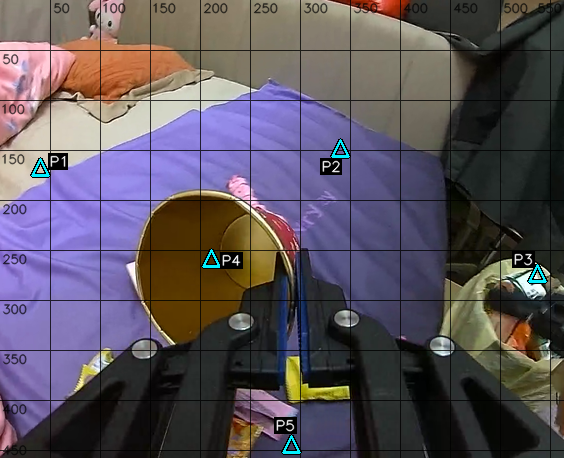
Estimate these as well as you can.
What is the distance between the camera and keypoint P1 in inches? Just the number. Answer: 16
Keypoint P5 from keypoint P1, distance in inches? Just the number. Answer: 22
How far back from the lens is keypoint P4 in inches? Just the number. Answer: 6
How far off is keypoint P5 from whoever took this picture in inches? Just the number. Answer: 9
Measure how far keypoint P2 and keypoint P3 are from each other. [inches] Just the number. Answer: 19
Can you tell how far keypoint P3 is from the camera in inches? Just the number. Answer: 14
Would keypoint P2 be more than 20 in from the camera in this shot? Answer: Yep
